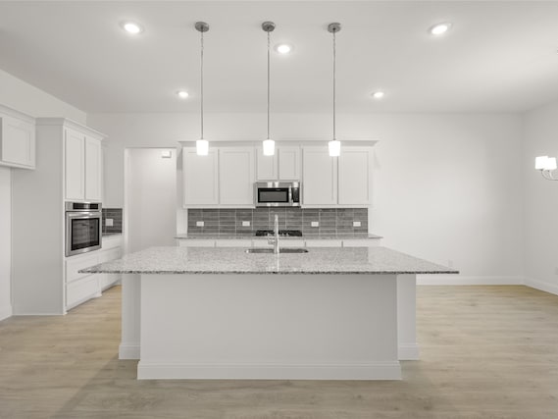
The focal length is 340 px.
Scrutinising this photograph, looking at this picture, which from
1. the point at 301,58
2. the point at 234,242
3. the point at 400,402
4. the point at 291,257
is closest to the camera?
the point at 400,402

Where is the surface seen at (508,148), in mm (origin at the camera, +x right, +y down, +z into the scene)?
(3848, -1022, 5808)

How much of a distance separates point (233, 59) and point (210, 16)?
792 millimetres

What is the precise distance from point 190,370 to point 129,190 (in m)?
4.58

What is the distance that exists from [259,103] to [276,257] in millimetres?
3087

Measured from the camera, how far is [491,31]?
3.07m

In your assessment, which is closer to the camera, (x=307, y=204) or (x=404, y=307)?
(x=404, y=307)

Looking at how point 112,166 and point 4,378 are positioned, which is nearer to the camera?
point 4,378

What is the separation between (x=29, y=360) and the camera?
9.05ft

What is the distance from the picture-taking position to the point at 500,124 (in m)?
5.80

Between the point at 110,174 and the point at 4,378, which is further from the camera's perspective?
the point at 110,174

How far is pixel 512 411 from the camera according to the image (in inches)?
85.6

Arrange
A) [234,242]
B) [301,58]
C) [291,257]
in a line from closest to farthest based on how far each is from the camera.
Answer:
1. [291,257]
2. [301,58]
3. [234,242]

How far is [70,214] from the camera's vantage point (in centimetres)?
406

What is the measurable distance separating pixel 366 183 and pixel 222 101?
2502mm

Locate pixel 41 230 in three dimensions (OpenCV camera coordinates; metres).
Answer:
(-2.85, 0.25, 3.94)

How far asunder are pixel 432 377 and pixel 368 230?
318cm

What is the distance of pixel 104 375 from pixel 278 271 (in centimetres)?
164

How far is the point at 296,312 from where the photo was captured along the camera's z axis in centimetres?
254

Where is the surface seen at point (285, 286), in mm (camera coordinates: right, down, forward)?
(49, 578, 2547)

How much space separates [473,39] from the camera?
126 inches

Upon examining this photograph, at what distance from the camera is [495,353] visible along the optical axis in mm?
3020

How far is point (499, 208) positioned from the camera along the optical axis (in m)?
5.81
